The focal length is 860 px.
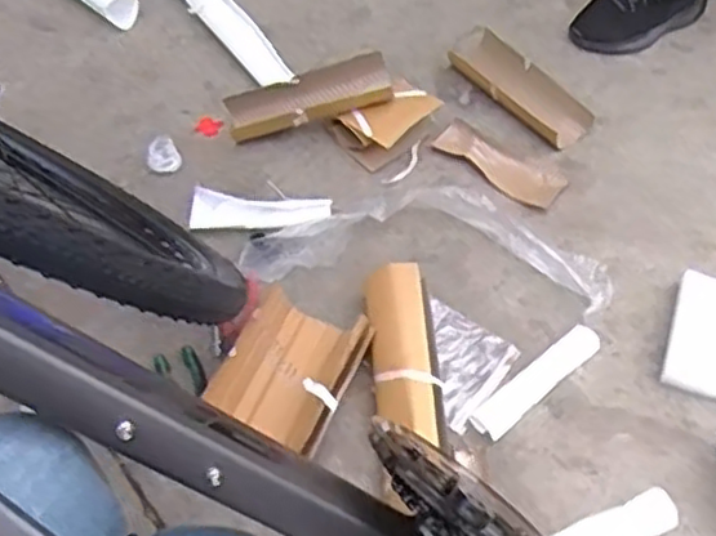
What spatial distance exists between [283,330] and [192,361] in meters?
0.125

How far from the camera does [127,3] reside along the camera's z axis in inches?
58.96

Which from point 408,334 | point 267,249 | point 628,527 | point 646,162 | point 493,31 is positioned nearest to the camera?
point 628,527

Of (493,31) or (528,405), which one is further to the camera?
(493,31)

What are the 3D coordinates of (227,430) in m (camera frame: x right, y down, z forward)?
(-0.085, 0.107, 0.567)

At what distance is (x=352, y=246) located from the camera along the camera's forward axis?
48.73 inches

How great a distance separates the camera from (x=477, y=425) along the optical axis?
107.5cm

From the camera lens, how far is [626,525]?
0.978 meters

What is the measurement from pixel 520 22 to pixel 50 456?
4.191 feet

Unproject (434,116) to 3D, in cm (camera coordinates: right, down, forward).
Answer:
(12.2, -24.2, 137.8)

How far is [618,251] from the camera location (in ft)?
4.107

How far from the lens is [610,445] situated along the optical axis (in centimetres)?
107.8

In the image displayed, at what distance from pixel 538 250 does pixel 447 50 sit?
0.471m

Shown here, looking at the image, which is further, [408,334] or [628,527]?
[408,334]

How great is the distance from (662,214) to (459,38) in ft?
1.611

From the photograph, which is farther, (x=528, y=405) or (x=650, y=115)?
(x=650, y=115)

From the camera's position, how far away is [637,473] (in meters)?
1.058

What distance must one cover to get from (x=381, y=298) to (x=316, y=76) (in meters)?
0.410

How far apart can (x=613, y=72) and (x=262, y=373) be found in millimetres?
842

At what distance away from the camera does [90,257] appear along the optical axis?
68.4cm

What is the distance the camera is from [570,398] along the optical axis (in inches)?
43.58

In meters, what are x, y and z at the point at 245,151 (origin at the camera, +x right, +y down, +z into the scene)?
(-0.173, -0.180, 1.336)

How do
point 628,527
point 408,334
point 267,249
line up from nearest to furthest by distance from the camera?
point 628,527, point 408,334, point 267,249
